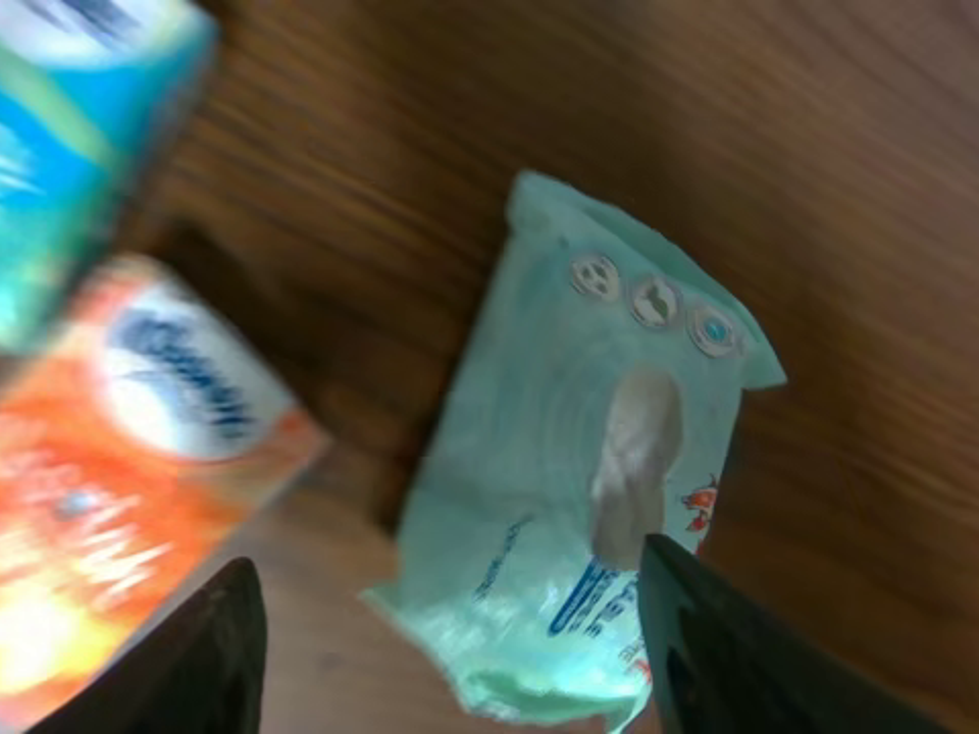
Suppose the image is cut in two down the middle and only the right piece is saved. Is the orange pack in the saved piece? Return JSON.
Answer:
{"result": "no"}
Scanning the photo from top to bottom, which of the teal packet at (x=616, y=353) or the orange pack would you reach last? Return JSON.
Answer:
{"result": "the orange pack"}
Horizontally in the camera view, the space between the teal packet at (x=616, y=353) and the orange pack lies on which side of the teal packet at (x=616, y=353), left or right? Return JSON.
Answer:
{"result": "left"}
Which is safer from a crop that removes the top part of the photo, the orange pack or the teal packet at (x=616, y=353)? Return JSON.
Answer:
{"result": "the orange pack"}
